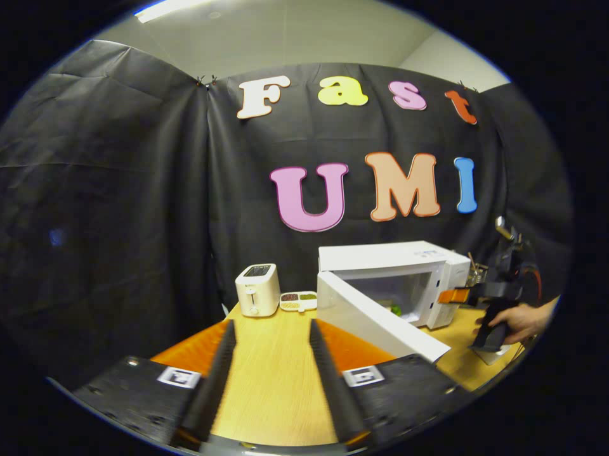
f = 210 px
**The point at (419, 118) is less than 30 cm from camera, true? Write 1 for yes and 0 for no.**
0

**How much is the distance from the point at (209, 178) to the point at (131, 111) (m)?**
0.484 m

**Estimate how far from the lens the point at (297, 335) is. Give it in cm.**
49.7 cm

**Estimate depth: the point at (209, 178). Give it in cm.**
78.6 cm

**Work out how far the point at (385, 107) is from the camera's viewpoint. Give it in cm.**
72.9 cm

